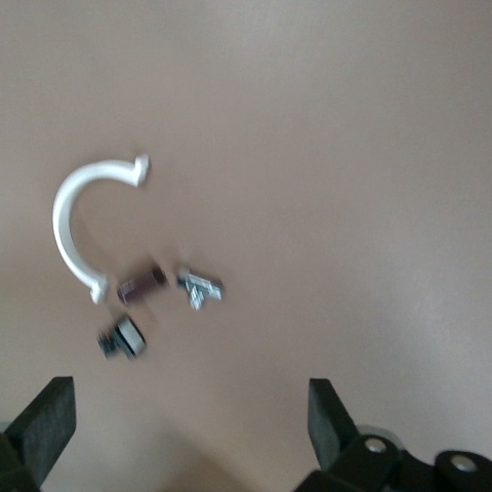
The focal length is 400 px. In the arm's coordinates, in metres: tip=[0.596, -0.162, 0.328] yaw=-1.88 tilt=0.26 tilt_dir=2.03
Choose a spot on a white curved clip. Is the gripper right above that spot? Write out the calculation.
White curved clip: pixel (63, 217)
Going straight down, the gripper lands at: (259, 228)
Offset right in the picture ≈ -0.252 m
Offset up in the picture ≈ 0.012 m
Picture right, in the arm's axes = (cos(yaw), sin(yaw)) = (cos(-1.88), sin(-1.88)) = (-0.304, -0.953)
Picture up, in the arm's axes = (-sin(yaw), cos(yaw)) = (0.953, -0.304)
Move = offset right * picture right + offset up * picture up = -0.252 * (-0.304, -0.953) + 0.012 * (0.953, -0.304) = (0.088, 0.237) m
New position = tip + move = (0.596, -0.162) + (0.088, 0.237) = (0.684, 0.075) m
Length of the move = sqrt(0.088^2 + 0.237^2) = 0.253 m
Lined up (within 0.02 m)? 0.253 >= 0.02, so no
